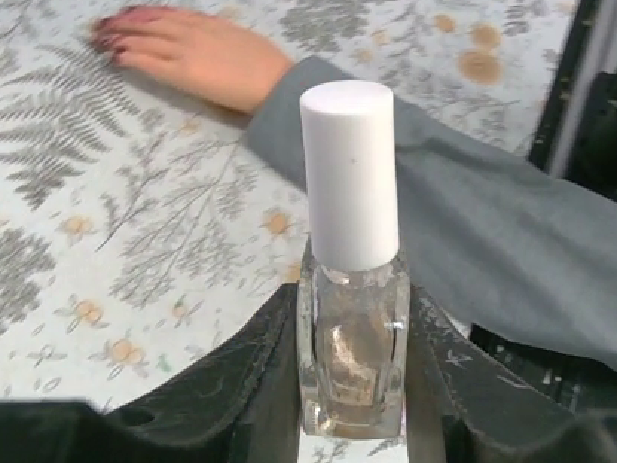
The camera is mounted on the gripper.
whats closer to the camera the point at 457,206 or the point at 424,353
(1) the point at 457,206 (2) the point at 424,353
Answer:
2
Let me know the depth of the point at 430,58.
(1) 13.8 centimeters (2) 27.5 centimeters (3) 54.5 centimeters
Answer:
3
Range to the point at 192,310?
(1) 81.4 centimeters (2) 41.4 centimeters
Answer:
2
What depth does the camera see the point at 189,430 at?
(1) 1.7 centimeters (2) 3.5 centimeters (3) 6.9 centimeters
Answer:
3
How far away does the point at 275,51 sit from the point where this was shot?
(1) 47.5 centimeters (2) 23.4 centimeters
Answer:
1
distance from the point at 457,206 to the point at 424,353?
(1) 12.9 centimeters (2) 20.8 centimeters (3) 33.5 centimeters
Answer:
3
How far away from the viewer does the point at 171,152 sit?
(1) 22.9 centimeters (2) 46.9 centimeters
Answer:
2
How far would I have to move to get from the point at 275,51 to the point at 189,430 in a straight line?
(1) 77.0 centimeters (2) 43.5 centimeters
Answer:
2
